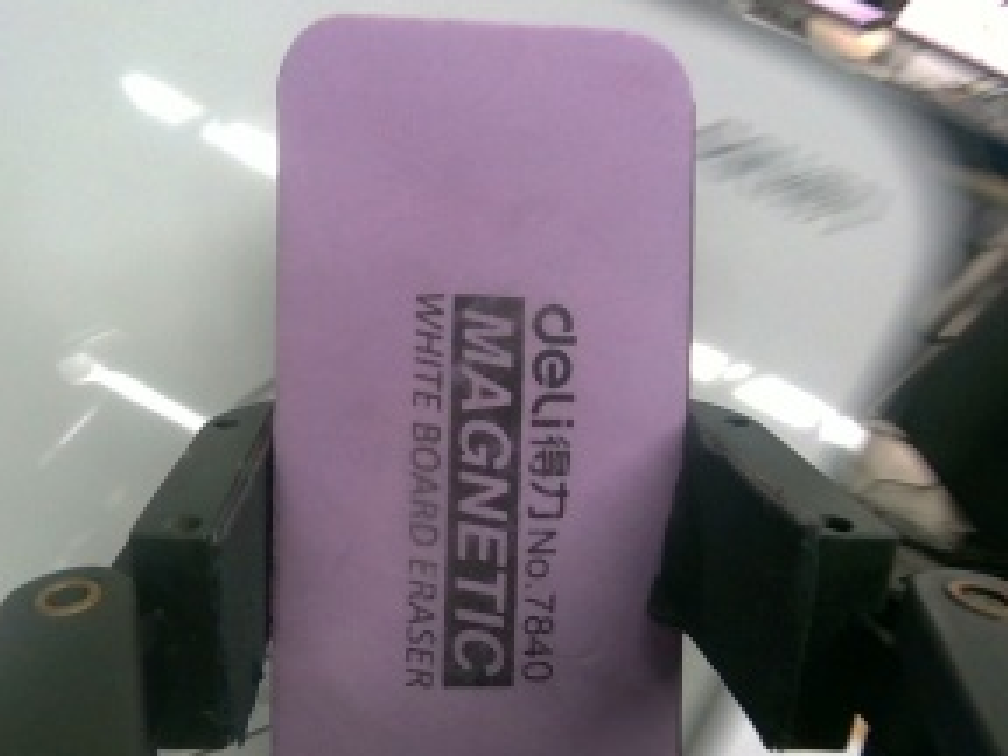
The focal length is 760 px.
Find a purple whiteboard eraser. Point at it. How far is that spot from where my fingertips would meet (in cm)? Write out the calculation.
Where the fingertips would meet: pixel (464, 460), depth ≈ 11.2 cm
Purple whiteboard eraser: pixel (491, 141), depth ≈ 8.4 cm
Ahead = object depth - fingertip depth = 8.4 - 11.2 = -2.8 cm
Right of the fingertips ≈ 0.1 cm
Down from the fingertips ≈ -3.7 cm
Distance = √(ahead² + right² + down²) = √((-2.8)² + 0.1² + (-3.7)²) = 4.6 cm
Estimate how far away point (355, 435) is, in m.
0.084
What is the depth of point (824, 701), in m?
0.069
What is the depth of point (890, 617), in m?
0.066
